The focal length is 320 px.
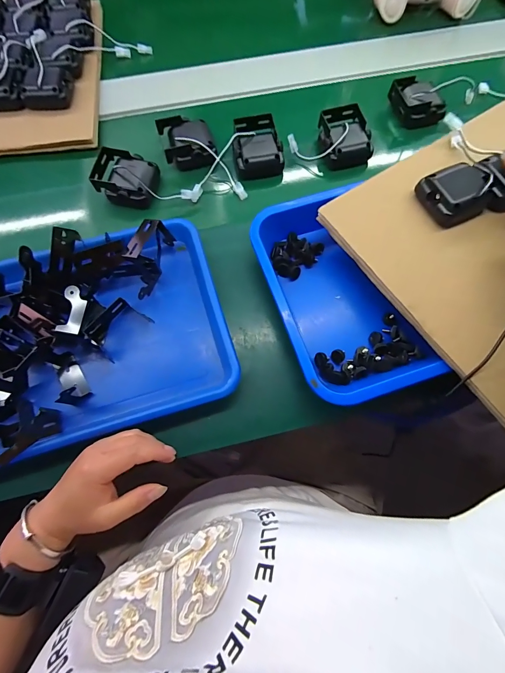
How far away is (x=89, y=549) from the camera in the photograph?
20.07 inches

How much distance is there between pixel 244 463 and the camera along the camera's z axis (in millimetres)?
598

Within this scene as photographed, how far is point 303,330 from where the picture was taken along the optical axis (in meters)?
0.420

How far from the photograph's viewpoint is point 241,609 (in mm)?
213

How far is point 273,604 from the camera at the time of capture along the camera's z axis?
0.204m

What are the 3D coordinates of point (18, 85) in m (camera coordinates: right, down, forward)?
(-0.359, -0.385, 0.494)

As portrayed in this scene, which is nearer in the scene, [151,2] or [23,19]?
[23,19]

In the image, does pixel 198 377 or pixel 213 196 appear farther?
pixel 213 196

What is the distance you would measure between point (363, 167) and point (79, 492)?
57.8 centimetres

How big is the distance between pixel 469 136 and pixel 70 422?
0.619m

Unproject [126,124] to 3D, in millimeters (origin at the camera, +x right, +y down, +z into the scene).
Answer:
(-215, -360, 547)

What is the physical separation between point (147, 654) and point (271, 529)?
112 mm

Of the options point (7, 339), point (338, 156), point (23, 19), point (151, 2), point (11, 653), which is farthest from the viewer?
point (151, 2)

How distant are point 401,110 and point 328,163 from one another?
150mm

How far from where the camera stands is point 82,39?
1.777 ft

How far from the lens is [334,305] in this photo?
0.434 m

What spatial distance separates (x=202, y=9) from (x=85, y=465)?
0.893 metres

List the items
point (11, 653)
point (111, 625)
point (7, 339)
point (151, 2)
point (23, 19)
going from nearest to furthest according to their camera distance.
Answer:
point (111, 625) < point (11, 653) < point (7, 339) < point (23, 19) < point (151, 2)

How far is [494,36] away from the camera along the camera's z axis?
1.928 ft

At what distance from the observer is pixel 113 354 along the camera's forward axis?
0.403 meters

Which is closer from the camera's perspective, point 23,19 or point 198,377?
point 198,377

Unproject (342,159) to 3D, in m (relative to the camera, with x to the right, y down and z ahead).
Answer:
(0.136, -0.269, 0.489)

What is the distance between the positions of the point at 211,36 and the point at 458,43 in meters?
0.505
